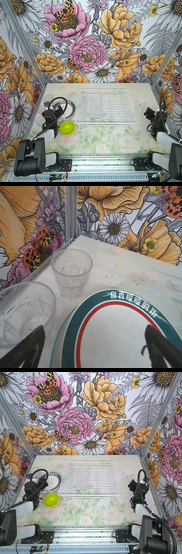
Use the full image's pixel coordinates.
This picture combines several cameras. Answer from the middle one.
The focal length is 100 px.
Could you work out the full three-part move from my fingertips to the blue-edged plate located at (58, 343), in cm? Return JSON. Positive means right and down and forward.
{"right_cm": -5.5, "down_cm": 7.0, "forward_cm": 3.3}

